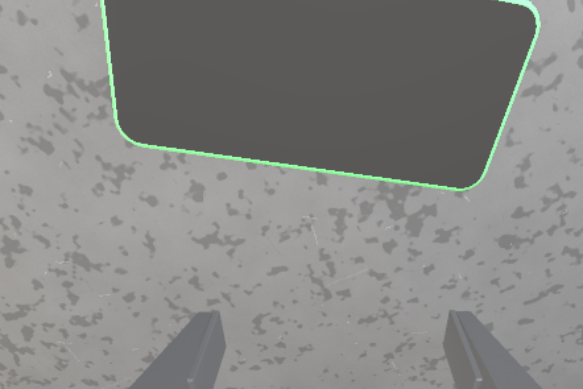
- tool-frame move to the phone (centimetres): left 1.1 / up 6.0 / forward 7.7
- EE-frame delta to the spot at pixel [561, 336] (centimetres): right 13.5 / down 9.4 / forward 9.0
